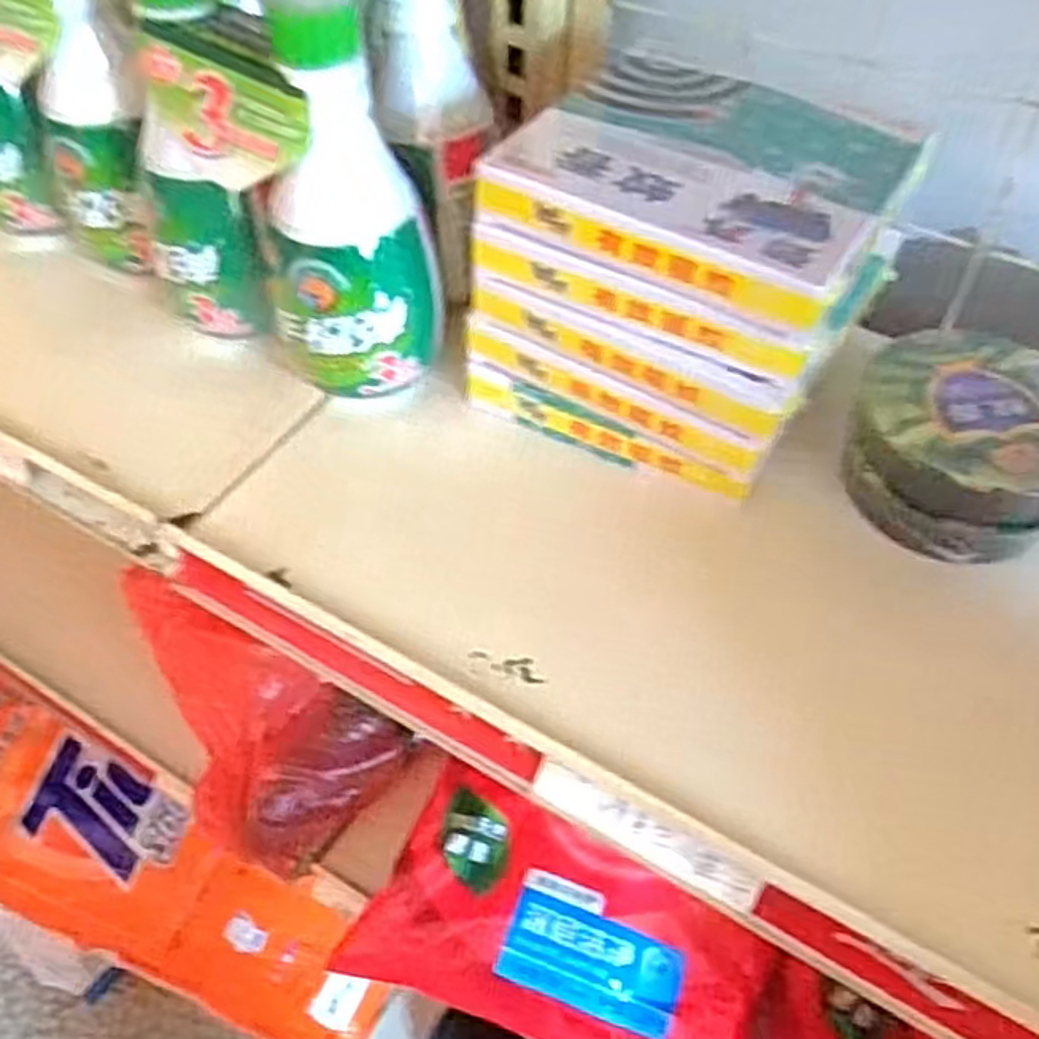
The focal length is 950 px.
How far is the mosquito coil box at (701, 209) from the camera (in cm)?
38.3
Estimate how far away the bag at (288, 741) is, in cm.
67.6
